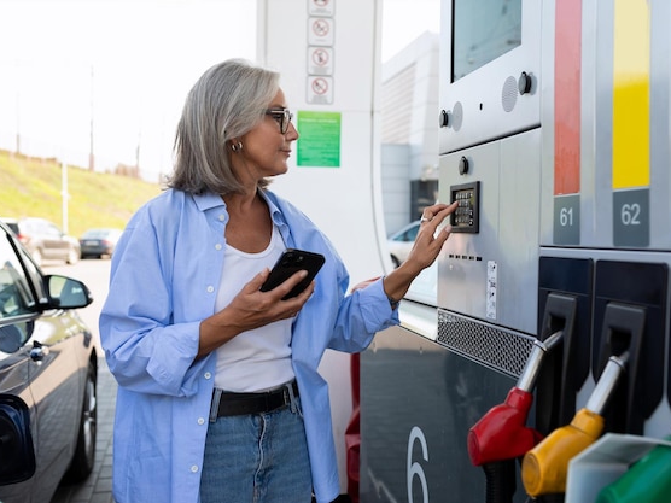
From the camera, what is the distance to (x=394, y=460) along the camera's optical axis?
3.09 meters

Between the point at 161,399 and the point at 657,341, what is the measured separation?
1.24 metres

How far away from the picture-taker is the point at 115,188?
178 ft

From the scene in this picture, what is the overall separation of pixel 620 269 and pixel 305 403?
1021 mm

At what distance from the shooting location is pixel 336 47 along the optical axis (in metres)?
5.02

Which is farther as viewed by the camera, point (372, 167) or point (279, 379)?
point (372, 167)

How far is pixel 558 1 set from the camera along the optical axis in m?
1.68

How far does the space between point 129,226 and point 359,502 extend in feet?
8.42

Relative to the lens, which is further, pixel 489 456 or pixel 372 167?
pixel 372 167

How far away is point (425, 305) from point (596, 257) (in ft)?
6.84

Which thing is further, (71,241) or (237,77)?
(71,241)

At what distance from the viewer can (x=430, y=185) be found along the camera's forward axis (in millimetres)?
17001

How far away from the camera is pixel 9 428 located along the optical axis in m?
2.54

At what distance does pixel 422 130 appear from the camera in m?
17.5

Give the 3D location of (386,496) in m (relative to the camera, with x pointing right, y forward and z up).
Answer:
(0.21, 3.24, -0.99)

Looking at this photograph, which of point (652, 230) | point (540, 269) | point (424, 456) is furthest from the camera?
point (424, 456)

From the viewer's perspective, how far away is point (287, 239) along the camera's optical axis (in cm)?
222

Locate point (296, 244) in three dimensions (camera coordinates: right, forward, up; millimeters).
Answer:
(-108, 2220, 20)

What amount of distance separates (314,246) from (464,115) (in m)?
0.56

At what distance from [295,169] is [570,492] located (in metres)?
4.04

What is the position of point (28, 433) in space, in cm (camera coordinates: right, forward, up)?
(-107, 282, -64)

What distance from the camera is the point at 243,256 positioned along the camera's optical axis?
82.8 inches

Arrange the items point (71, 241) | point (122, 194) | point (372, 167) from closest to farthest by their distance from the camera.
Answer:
point (372, 167)
point (71, 241)
point (122, 194)
